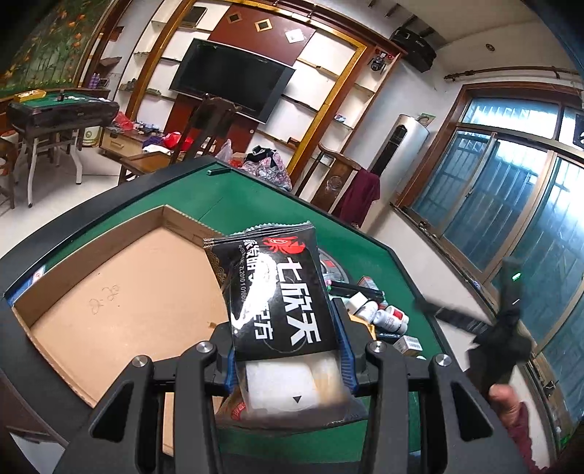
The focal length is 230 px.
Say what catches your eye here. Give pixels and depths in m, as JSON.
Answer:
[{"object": "cardboard box", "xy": [120, 302], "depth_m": 0.184}, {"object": "black snack packet", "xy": [278, 291], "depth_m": 0.103}]

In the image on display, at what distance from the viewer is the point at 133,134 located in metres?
1.770

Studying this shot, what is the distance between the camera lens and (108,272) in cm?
20.0

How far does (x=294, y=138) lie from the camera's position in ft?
7.276

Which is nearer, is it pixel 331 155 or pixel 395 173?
pixel 331 155

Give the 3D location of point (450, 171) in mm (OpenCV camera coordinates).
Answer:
(1601, -749, 1749)

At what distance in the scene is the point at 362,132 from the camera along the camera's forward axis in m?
2.077

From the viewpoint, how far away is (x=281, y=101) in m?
2.021

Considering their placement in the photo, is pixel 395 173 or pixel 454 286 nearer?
pixel 454 286

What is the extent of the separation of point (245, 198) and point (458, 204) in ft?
5.788

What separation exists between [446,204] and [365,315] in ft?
6.355

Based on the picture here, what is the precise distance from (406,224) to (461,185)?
0.685 metres

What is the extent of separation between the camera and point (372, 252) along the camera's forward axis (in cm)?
78.6

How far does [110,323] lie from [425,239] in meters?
1.922

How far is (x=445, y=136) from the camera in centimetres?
172.9

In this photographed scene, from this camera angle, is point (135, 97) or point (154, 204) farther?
point (135, 97)

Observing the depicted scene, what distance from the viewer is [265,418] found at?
7.2 centimetres

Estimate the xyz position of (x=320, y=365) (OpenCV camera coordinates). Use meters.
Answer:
(0.012, 0.051, 0.087)
